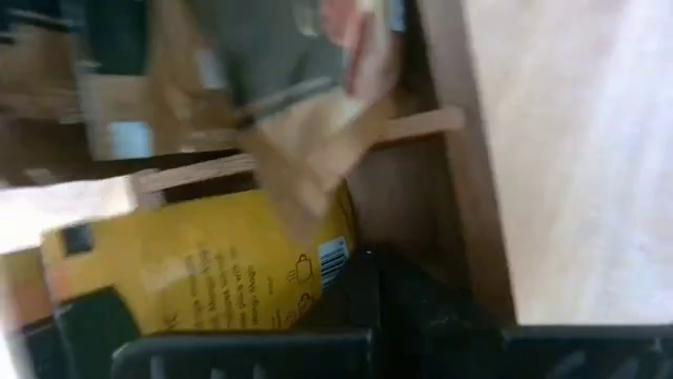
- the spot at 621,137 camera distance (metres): 0.105
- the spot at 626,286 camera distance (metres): 0.109
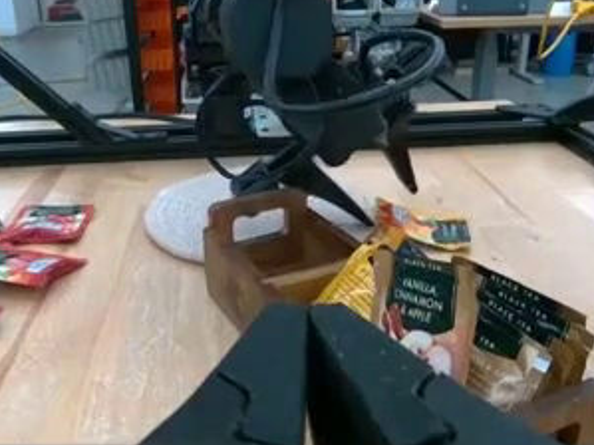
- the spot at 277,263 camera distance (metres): 0.446
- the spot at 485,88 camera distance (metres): 2.672
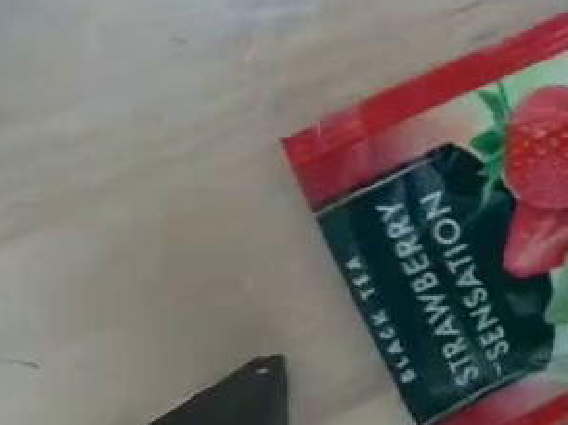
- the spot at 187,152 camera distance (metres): 0.101
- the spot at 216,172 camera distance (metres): 0.102
